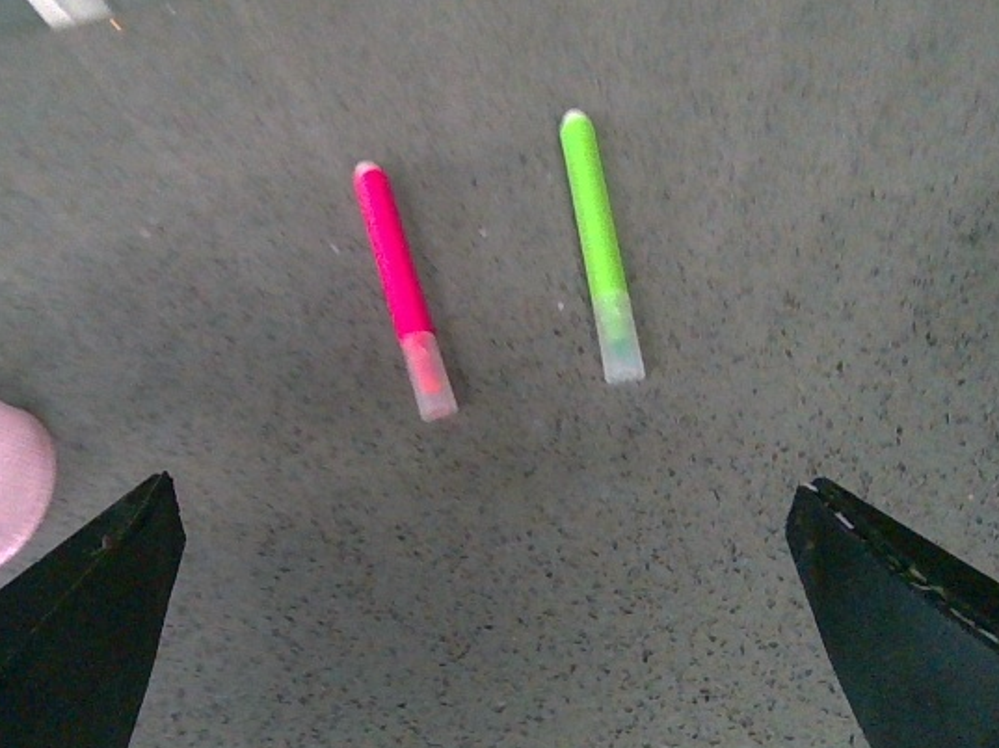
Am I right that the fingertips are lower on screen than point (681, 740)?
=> No.
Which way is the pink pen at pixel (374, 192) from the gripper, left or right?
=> Looks like left.
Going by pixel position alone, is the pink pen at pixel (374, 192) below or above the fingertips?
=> The pink pen at pixel (374, 192) appears above the fingertips in the image.
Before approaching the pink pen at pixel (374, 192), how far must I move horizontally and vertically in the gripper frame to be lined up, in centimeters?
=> Aligning the claw with the pink pen at pixel (374, 192) in the tool frame takes 2.6 centimeters to the left and 4.9 centimeters down.
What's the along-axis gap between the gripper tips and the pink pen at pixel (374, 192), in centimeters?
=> The pink pen at pixel (374, 192) is 26.2 centimeters ahead.
